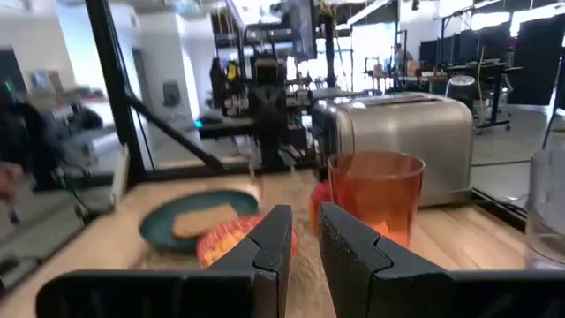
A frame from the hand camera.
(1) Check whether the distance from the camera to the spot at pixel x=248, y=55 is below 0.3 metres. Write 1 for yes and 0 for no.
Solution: 0
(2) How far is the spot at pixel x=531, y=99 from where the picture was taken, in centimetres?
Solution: 457.5
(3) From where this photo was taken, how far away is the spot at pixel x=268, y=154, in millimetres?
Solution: 763
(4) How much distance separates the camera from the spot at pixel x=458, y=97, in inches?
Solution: 60.4
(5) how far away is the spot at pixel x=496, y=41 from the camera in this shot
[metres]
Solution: 4.452
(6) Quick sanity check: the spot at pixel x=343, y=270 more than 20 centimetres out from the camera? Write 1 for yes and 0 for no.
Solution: 0
